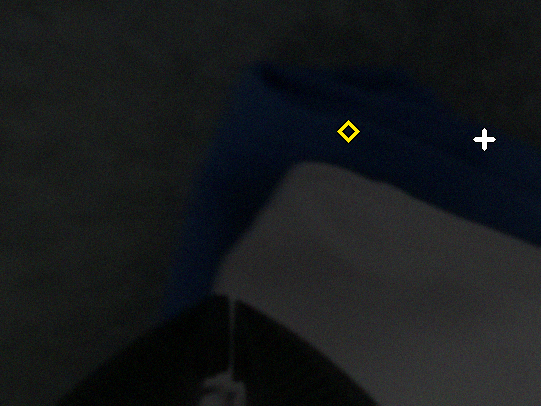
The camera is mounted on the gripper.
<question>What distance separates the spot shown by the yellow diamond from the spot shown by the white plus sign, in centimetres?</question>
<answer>About 4.2 cm.</answer>
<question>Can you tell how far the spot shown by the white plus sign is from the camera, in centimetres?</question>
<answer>About 15.0 cm.</answer>
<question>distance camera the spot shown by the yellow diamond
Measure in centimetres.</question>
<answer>About 13.9 cm.</answer>
